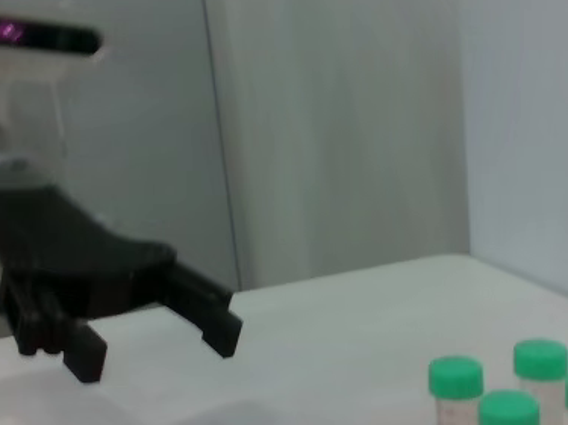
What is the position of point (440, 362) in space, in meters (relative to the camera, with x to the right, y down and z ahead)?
(0.069, 0.066, 0.406)

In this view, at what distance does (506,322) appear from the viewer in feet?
2.767

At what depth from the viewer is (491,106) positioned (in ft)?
3.195

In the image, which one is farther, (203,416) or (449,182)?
(449,182)

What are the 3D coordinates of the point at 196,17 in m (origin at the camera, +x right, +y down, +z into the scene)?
(-0.199, -0.443, 2.086)

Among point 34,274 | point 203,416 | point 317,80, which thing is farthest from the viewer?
point 317,80

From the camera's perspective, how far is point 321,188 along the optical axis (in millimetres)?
1623

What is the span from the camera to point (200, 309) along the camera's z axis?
0.477 meters

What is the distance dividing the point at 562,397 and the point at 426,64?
834mm

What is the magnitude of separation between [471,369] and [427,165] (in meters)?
0.862

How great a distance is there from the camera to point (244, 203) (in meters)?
2.102

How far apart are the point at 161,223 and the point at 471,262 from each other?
1.282 meters

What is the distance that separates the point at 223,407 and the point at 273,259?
1278 millimetres

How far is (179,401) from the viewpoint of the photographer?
2.364 ft

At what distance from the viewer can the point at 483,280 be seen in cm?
97.3

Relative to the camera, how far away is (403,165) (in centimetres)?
130.7

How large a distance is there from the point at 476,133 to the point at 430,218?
0.883 feet

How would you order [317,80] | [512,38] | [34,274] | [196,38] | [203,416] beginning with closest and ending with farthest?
1. [34,274]
2. [203,416]
3. [512,38]
4. [317,80]
5. [196,38]

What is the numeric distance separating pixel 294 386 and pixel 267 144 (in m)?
1.160

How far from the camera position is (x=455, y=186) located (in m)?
1.186

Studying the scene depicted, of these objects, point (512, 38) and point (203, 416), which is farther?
point (512, 38)

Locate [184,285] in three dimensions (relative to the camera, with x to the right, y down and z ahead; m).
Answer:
(-0.052, 0.038, 0.479)

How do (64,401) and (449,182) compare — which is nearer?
(64,401)
